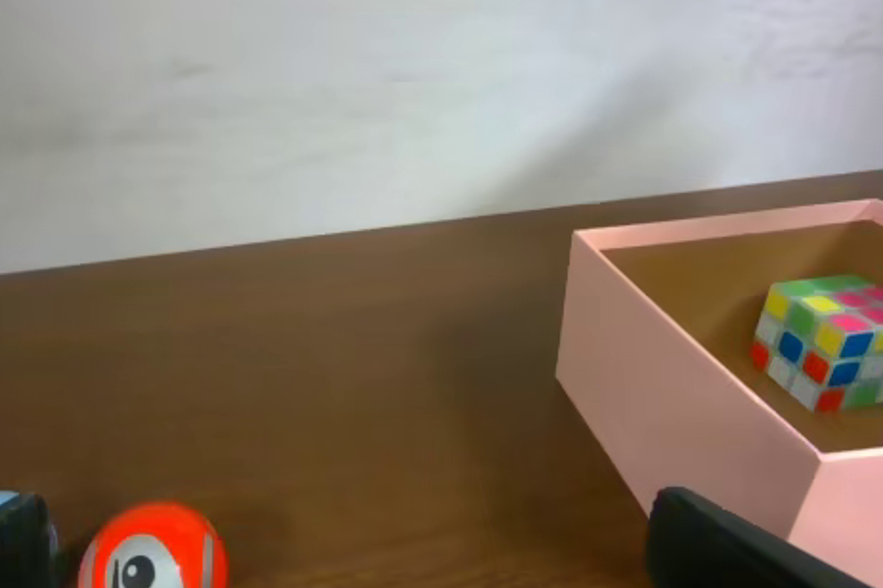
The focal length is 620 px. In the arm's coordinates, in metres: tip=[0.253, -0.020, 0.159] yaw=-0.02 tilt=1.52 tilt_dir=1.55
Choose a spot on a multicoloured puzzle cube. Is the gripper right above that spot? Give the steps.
Multicoloured puzzle cube: at (841, 333)
Where the gripper would land: below the picture
Offset right in the picture ~ 0.245 m
Offset up in the picture ~ 0.205 m
Picture right, in the arm's axes = (cos(yaw), sin(yaw)) = (cos(-0.02), sin(-0.02)) = (1.000, -0.020)
Picture up, in the arm's axes = (-sin(yaw), cos(yaw)) = (0.020, 1.000)
Move = offset right * picture right + offset up * picture up = 0.245 * (1.000, -0.020) + 0.205 * (0.020, 1.000) = (0.249, 0.200) m
Goal = tip + move = (0.253, -0.020) + (0.249, 0.200) = (0.502, 0.180) m
Length of the move = sqrt(0.249**2 + 0.200**2) = 0.319 m
Lined up (within 0.02 m)? 0.319 >= 0.02, so no
